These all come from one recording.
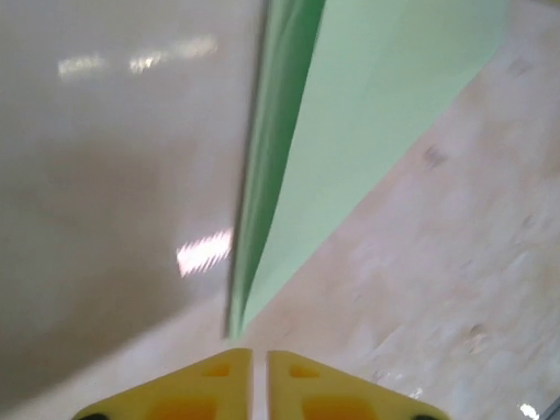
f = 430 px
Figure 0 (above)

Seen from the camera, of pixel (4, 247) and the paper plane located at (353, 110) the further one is the paper plane located at (353, 110).
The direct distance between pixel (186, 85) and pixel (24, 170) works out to 3.7 centimetres.
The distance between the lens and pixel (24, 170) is 7.9 centimetres.
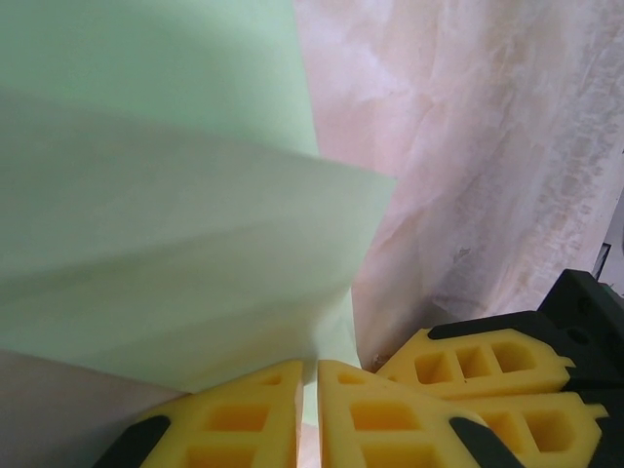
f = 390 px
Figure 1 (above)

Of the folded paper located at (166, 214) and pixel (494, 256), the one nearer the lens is the folded paper located at (166, 214).
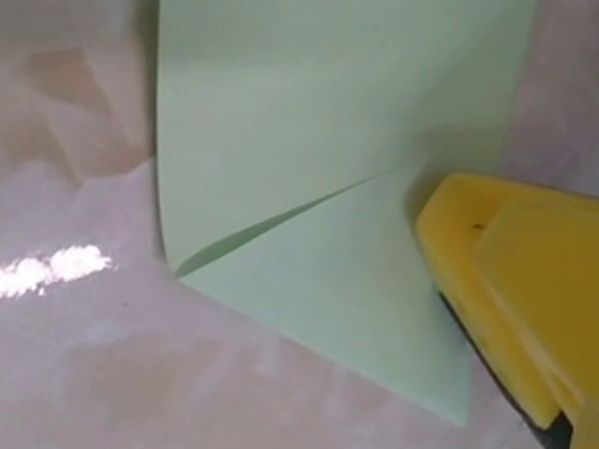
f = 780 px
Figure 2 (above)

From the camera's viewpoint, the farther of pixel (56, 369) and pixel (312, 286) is pixel (312, 286).
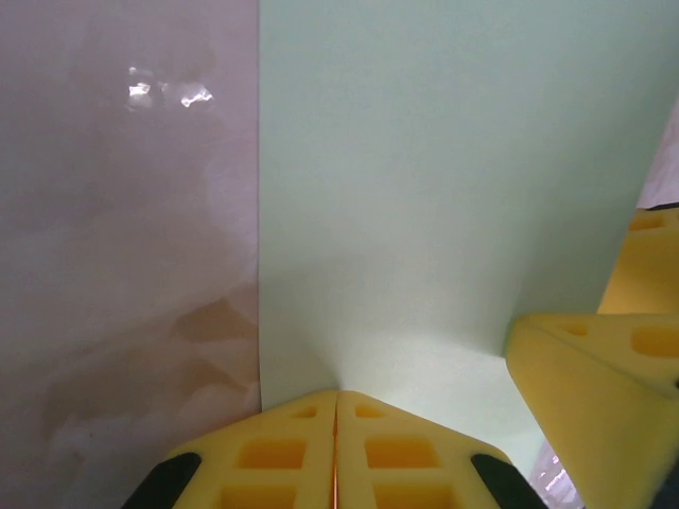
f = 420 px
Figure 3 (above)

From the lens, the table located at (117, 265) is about 5.6 centimetres away.
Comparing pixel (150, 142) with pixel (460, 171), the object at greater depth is pixel (460, 171).
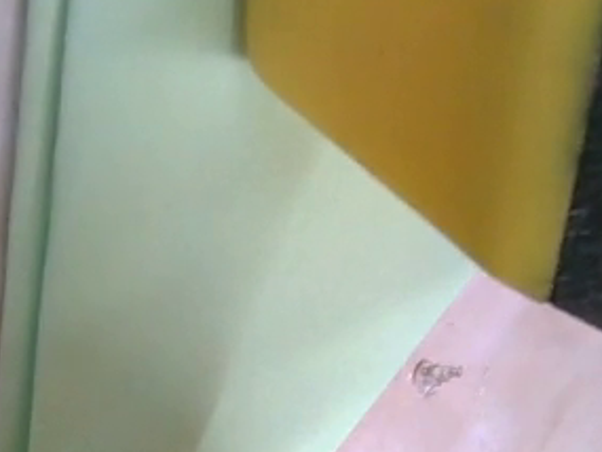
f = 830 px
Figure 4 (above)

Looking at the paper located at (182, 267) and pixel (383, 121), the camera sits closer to pixel (383, 121).
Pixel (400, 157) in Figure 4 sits 6.6 centimetres from the camera.
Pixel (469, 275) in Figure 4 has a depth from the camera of 12.6 centimetres.
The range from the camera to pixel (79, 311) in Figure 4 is 8.1 centimetres.
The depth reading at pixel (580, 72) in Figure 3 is 8.6 centimetres.
